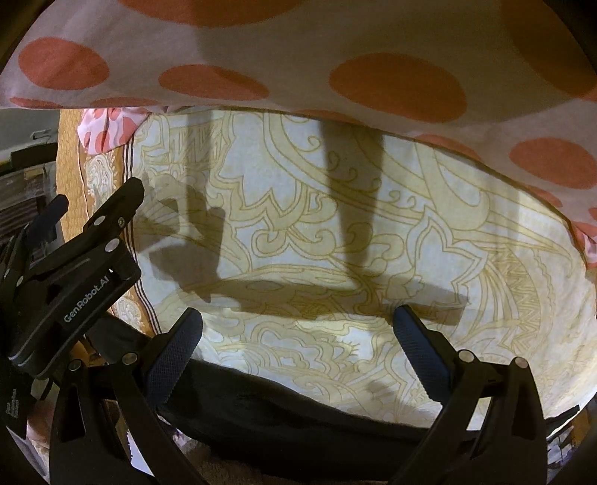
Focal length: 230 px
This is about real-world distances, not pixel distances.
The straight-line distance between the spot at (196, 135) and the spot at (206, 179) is 29 mm.
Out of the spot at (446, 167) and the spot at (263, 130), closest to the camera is the spot at (446, 167).
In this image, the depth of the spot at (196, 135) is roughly 118 mm.
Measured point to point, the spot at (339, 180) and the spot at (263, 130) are 46 mm apart.
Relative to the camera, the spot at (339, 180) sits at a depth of 101 mm.
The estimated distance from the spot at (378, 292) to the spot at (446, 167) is 70 mm.
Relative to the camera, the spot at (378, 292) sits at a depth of 112 mm.
